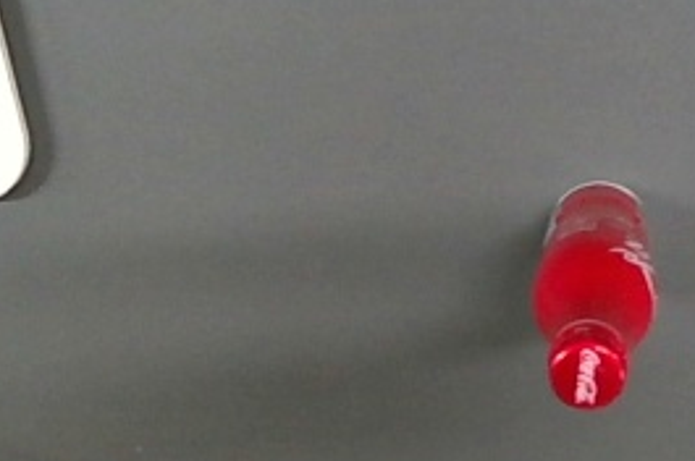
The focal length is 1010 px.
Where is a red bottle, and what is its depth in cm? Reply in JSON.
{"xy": [594, 289], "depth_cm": 39.9}
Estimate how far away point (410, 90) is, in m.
0.523
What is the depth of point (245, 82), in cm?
53.1
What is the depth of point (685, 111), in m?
0.510
